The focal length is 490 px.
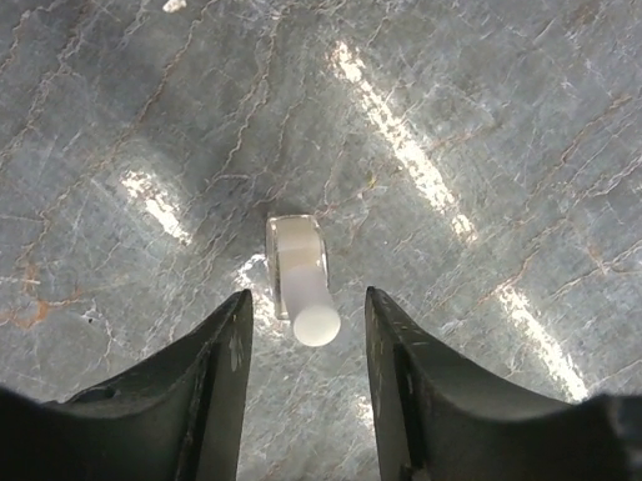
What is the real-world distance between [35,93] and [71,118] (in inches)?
0.57

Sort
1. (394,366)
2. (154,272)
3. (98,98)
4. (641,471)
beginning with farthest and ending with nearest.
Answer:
1. (154,272)
2. (98,98)
3. (394,366)
4. (641,471)

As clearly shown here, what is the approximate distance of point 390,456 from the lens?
10.2 cm

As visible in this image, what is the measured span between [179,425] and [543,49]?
20.6 cm

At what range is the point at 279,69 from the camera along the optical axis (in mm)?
188

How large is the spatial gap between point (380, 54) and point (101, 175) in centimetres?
11.9

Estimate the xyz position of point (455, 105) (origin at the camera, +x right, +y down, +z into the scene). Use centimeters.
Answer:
(5.6, -5.6, 20.5)

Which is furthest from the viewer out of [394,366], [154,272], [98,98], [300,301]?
[154,272]

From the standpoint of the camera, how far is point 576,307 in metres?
0.255

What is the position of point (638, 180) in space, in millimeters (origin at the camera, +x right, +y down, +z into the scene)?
(152, -29, 234)

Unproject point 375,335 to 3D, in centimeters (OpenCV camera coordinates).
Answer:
(1.4, 2.4, 12.3)

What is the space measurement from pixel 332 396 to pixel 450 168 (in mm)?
126

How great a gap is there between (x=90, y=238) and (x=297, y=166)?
3.53 inches

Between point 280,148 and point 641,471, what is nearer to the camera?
point 641,471

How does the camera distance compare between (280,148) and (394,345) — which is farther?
(280,148)

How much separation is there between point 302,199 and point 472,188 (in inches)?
3.03

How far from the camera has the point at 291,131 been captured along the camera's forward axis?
197 millimetres

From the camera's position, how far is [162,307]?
0.214 meters

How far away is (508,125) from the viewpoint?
0.698 ft

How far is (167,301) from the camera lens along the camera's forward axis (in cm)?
21.3

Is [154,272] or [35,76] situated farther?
[154,272]

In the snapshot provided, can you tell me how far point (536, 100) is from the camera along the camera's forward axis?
0.692ft

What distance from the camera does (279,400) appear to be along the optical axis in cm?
24.3
